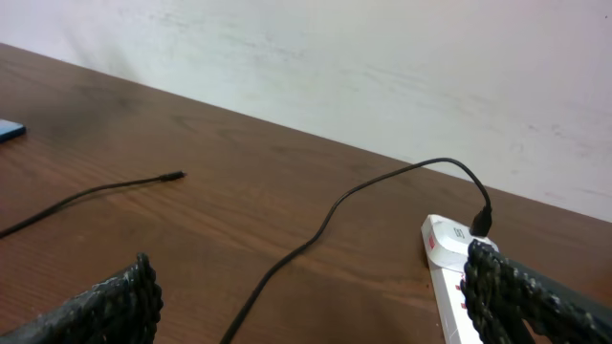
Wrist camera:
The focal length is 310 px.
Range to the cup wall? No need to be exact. No cup wall in view
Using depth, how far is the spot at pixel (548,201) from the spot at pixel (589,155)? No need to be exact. 10 cm
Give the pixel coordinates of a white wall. (383,66)
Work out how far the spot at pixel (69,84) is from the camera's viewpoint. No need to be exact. 58 cm
